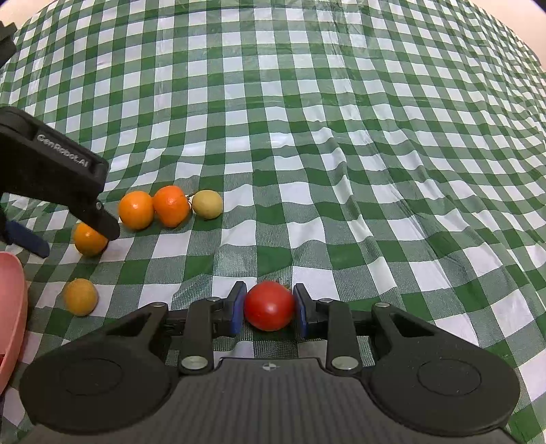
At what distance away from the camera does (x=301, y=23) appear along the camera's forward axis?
35.7cm

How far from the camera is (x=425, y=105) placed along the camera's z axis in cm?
34.6

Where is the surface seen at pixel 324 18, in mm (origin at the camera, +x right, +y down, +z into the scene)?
(101, -400, 355)

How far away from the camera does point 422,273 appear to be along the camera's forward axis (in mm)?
174

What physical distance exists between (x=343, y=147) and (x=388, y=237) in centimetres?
16.2

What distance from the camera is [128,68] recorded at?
1.100 feet

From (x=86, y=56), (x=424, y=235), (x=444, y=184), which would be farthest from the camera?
(x=86, y=56)

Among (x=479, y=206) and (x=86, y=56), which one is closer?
(x=479, y=206)

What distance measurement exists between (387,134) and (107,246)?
38.5 centimetres

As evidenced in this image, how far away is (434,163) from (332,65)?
0.241 metres

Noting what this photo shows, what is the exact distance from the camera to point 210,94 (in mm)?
364

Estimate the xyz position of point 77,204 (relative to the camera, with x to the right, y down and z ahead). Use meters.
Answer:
(-0.120, -0.015, 0.124)

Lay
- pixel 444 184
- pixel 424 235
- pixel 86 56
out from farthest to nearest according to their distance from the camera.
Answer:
pixel 86 56, pixel 444 184, pixel 424 235

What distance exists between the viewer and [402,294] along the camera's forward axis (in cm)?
15.9

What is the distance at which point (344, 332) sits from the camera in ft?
0.238

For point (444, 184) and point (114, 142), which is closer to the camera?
point (444, 184)

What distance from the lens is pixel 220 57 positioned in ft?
1.181

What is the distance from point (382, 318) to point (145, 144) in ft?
1.262

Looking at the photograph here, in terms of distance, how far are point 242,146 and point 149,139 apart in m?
0.152

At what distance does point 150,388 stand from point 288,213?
0.201 meters

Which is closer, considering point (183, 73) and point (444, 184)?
point (444, 184)

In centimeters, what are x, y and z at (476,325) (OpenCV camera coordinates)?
(14.6, 6.8, 12.8)

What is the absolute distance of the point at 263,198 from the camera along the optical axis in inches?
9.85
